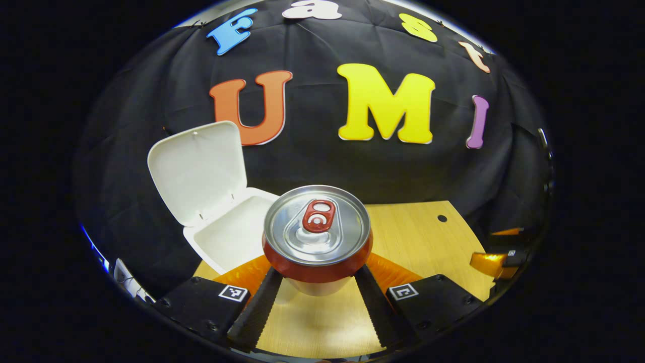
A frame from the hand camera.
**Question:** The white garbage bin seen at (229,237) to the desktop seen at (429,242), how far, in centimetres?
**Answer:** About 65 cm apart.

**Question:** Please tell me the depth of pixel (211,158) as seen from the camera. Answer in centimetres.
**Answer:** That's 25 cm.

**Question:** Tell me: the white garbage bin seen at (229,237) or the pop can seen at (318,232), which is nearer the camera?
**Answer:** That would be the pop can.

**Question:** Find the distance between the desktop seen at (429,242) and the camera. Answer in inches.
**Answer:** 19 in from the camera.

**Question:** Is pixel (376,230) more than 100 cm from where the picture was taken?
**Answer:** Nope.

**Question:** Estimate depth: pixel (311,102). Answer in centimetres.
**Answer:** Roughly 42 cm from the viewpoint.

